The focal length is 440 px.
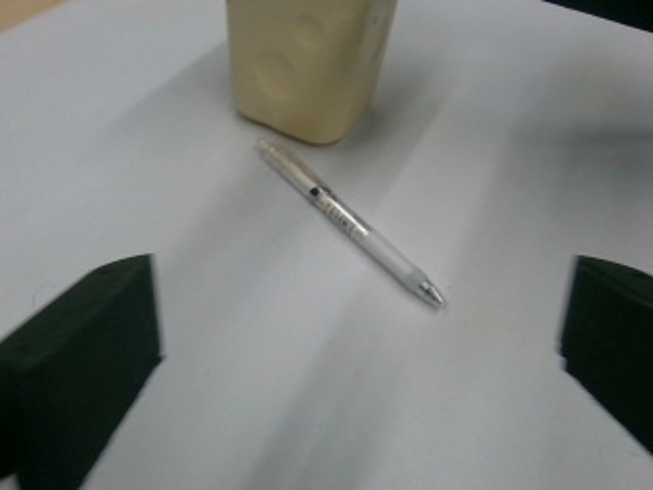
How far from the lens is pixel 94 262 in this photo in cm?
22.1

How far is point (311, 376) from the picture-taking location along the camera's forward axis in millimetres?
200

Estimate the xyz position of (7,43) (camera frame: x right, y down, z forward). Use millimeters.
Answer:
(-234, -147, 318)

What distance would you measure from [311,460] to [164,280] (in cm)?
11.0

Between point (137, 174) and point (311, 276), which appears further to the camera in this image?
point (137, 174)

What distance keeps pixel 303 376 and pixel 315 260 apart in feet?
0.210

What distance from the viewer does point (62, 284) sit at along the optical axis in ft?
0.697

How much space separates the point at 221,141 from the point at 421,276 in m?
0.153

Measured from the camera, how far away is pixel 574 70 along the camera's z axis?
15.06 inches

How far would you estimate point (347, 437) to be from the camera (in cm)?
18.6

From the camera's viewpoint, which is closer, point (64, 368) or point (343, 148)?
point (64, 368)

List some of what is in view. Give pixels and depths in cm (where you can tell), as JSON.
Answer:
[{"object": "wooden holder", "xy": [313, 62], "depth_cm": 23.7}, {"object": "slim clear-and-silver pen", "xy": [352, 221]}]

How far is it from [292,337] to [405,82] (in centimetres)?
22.9

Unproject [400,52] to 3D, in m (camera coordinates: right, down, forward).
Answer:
(0.062, -0.161, 0.369)

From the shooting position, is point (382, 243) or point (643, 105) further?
point (643, 105)

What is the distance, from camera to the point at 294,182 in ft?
0.858

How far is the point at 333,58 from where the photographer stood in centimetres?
23.5

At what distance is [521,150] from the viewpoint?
312mm
